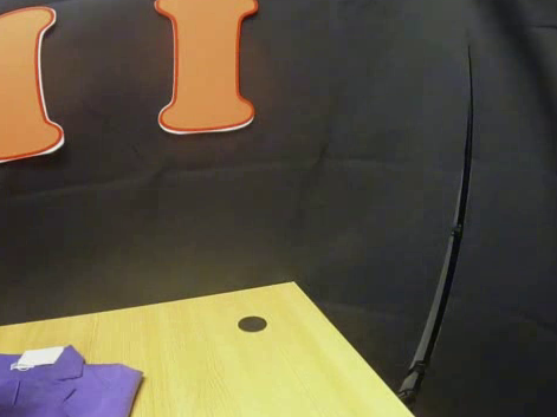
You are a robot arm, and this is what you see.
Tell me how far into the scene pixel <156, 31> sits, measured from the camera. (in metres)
0.508
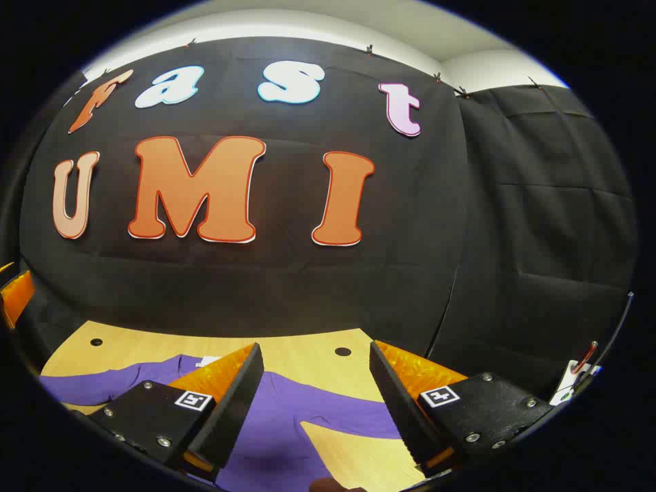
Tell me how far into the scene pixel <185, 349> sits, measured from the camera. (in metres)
0.485
